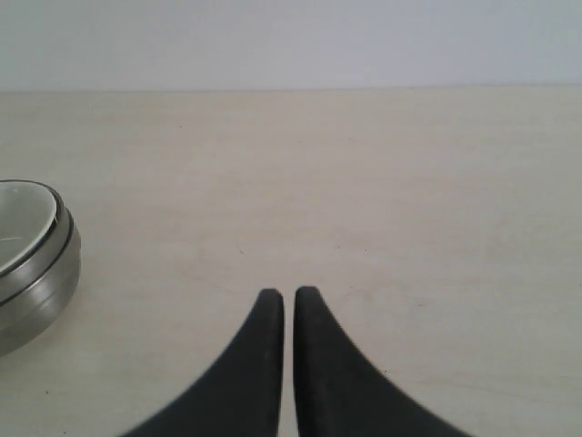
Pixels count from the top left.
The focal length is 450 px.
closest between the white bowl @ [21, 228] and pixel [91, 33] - The white bowl @ [21, 228].
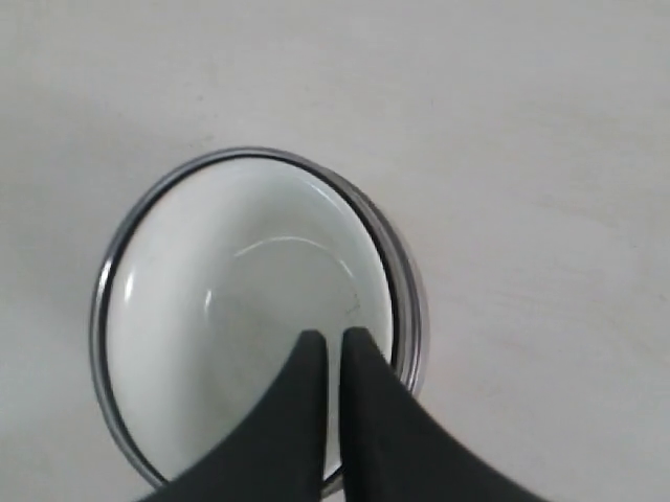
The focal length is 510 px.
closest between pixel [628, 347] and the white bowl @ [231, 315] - Pixel [628, 347].
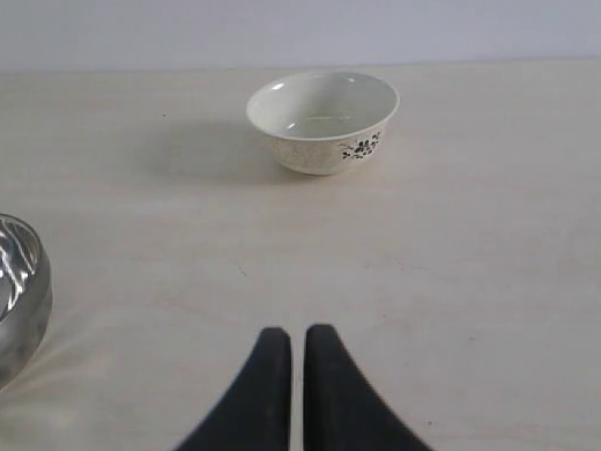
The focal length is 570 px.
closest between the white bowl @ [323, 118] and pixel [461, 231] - Pixel [461, 231].
